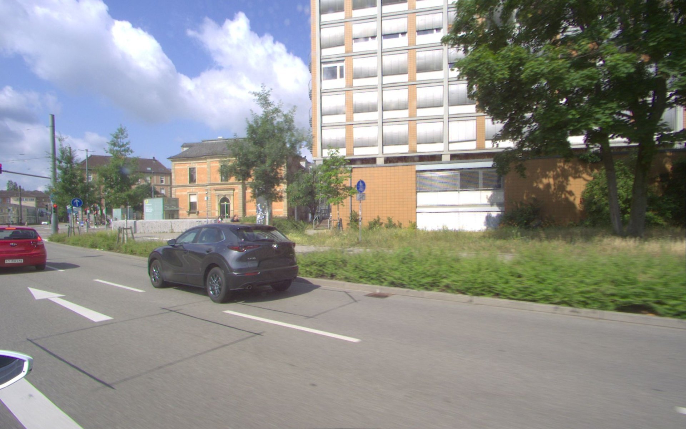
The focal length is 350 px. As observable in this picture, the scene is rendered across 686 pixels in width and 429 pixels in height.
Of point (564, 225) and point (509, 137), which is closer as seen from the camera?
point (509, 137)

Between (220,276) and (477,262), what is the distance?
5135 mm

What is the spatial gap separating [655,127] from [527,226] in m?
11.5

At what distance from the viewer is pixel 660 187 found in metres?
21.1

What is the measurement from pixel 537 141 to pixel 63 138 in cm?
3036

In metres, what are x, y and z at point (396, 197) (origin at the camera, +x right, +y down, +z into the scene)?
(3.84, -1.61, 25.40)

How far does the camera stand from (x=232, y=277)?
6.44 m

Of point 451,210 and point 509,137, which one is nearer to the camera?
point 509,137

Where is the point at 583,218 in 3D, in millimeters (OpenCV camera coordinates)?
(15165, -177, 22162)

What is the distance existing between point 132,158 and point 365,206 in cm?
1497

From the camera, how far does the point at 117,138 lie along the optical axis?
18246 millimetres

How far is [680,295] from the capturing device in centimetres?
530

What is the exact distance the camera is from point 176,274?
773cm

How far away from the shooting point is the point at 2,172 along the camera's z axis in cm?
2888

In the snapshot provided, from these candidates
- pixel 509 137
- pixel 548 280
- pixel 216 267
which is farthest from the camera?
pixel 509 137

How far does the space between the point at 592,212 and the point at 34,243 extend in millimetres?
26836

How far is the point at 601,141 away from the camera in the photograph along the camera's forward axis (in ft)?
37.6

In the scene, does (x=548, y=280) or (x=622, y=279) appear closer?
(x=622, y=279)

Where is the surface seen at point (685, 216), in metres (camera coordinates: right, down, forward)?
(18.89, -0.25, 19.38)

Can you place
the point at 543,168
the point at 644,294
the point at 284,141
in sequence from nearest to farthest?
the point at 644,294
the point at 284,141
the point at 543,168

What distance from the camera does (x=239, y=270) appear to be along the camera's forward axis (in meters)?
6.42

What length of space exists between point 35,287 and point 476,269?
10.00 metres

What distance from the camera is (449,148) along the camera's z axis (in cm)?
3641
